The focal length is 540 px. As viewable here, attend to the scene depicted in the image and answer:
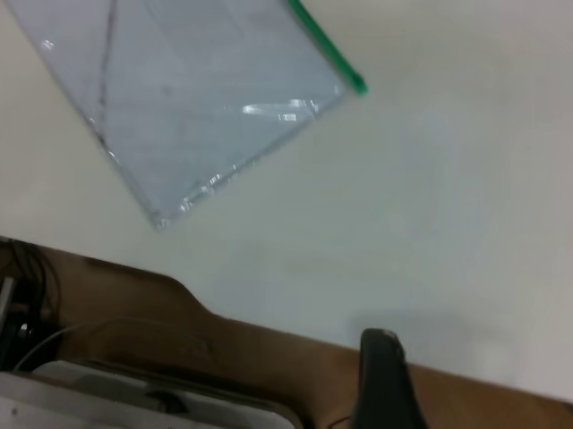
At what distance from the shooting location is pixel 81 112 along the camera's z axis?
524 mm

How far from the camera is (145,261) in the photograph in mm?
501

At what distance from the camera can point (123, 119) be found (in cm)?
52.0

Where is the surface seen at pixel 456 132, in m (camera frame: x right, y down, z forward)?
(0.157, -0.078, 0.494)

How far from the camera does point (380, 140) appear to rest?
0.498m

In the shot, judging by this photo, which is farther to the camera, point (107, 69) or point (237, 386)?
point (237, 386)

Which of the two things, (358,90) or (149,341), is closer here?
(358,90)

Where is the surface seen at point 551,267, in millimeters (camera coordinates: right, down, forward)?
(233, 42, 473)

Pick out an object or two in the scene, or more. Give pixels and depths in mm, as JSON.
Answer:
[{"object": "bag", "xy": [197, 99], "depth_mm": 516}]

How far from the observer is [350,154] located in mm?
499

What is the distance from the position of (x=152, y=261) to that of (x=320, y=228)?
0.157 metres

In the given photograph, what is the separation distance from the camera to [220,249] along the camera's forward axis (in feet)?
1.632

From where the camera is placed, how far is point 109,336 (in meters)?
1.229

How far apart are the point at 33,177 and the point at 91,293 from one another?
2.553ft

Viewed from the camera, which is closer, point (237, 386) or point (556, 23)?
point (556, 23)

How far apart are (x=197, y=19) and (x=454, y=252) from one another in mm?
324

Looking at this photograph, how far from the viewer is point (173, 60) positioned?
523 mm

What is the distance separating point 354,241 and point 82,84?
11.76 inches
